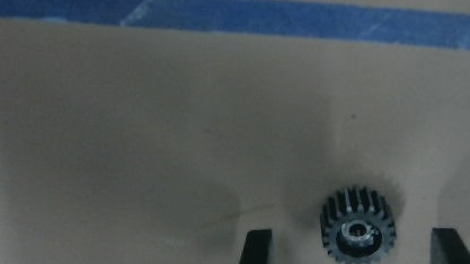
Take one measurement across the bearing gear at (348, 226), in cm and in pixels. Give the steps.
Actual span ≈ 2.1 cm
Endpoints: (321, 230), (393, 222)
Apparent span = √((393 − 321)² + (230 − 222)²) = 72 px
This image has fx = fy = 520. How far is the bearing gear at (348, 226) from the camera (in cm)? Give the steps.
Depth = focal length × actual span / apparent span = 520 × 2.1 / 72 = 15.2 cm
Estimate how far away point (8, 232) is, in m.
0.159
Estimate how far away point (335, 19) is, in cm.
13.9
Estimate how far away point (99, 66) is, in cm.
14.1
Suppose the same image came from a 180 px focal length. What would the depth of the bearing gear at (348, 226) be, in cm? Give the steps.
Depth = focal length × actual span / apparent span = 180 × 2.1 / 72 = 5.2 cm
